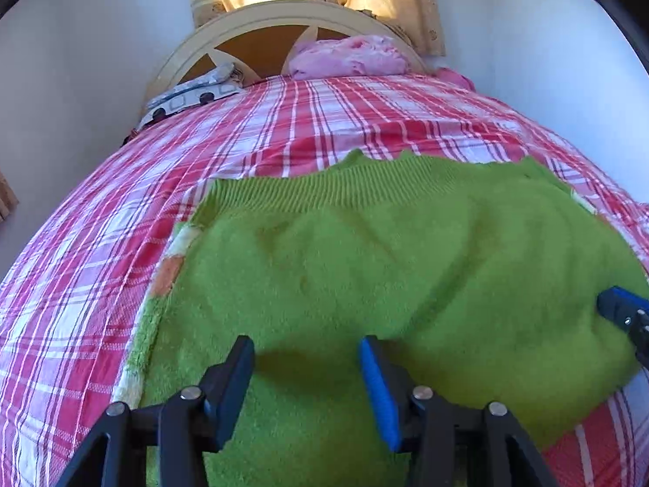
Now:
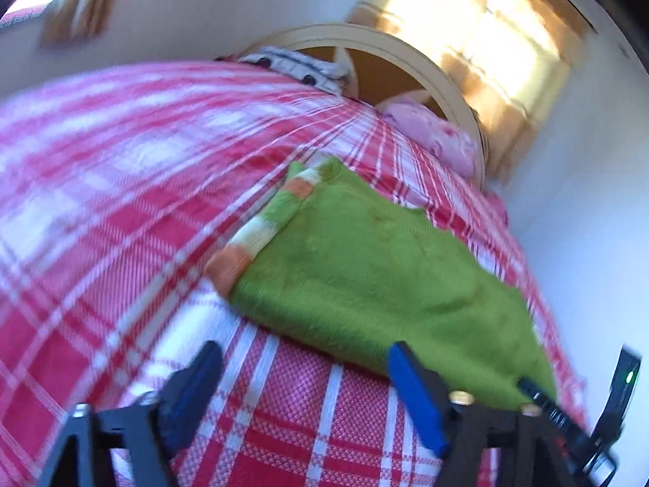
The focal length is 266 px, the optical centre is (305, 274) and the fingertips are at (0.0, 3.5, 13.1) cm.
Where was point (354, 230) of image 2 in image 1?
[244, 281]
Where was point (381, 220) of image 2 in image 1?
[284, 227]
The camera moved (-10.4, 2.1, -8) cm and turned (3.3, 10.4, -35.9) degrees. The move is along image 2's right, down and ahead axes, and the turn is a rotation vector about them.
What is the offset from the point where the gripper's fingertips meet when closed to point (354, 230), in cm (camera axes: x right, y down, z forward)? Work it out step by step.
Same point in image 1: (244, 281)
Lens distortion: small
Without the rotation = (244, 281) rotated by (-3.3, -10.4, 35.9) degrees = (197, 242)
Disparity in x = 197 − 354 = -157 px
Pixels from centre = 197 − 305 = -108 px
Depth = (focal length × move right − pixels from centre × move ahead) ÷ disparity = (266 × (-10.4) − (-108) × (-8)) ÷ (-157) = (-2766.4 − 864) ÷ (-157) = -3630.4 ÷ (-157) = 23.1 cm
Right of the camera ≈ 4.4 cm
Down from the camera ≈ -3.9 cm
Offset = (right, down, depth) − fingertips = (4.4, -3.9, 23.1) − (0.0, 3.5, 13.1) = (4.4, -7.4, 10.0) cm
Is that point where the fingertips would close? no
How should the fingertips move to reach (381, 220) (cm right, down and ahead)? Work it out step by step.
Same point in image 1: (284, 227)
Lens distortion: small
Without the rotation = (284, 227) rotated by (-3.3, -10.4, 35.9) degrees = (266, 223)
Disparity in x = 266 − 381 = -115 px
Pixels from centre = 266 − 305 = -39 px
Depth = (focal length × move right − pixels from centre × move ahead) ÷ disparity = (266 × (-10.4) − (-39) × (-8)) ÷ (-115) = (-2766.4 − 312) ÷ (-115) = -3078.4 ÷ (-115) = 26.8 cm
Right of the camera ≈ 8.0 cm
Down from the camera ≈ -5.7 cm
Offset = (right, down, depth) − fingertips = (8.0, -5.7, 26.8) − (0.0, 3.5, 13.1) = (8.0, -9.2, 13.7) cm
Is that point where the fingertips would close? no
